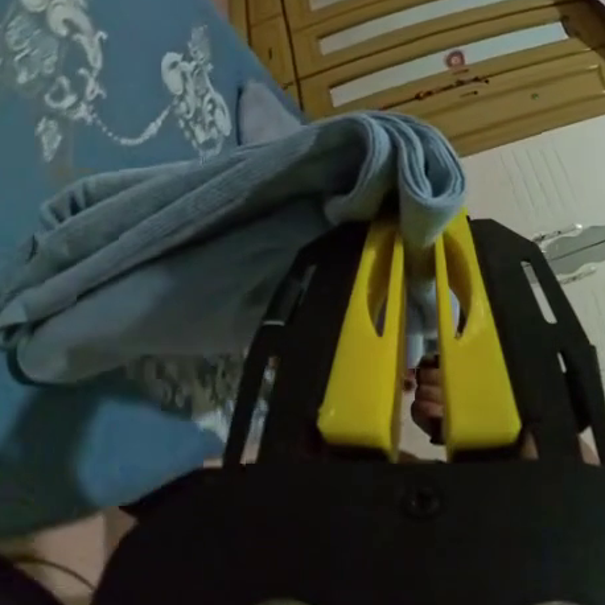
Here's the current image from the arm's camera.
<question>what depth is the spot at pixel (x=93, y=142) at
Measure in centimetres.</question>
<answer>Its depth is about 42.0 cm.</answer>
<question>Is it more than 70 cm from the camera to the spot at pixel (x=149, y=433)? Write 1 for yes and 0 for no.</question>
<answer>0</answer>
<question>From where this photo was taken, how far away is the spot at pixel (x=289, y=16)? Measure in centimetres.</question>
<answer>The camera is 188.3 cm from the spot at pixel (x=289, y=16).</answer>
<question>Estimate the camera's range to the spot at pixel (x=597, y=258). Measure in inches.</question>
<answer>47.4 in.</answer>
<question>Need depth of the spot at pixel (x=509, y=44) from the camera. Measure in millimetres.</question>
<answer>1382 mm.</answer>
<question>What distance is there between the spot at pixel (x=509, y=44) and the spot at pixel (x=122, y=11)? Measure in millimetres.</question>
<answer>1855 mm or so.</answer>
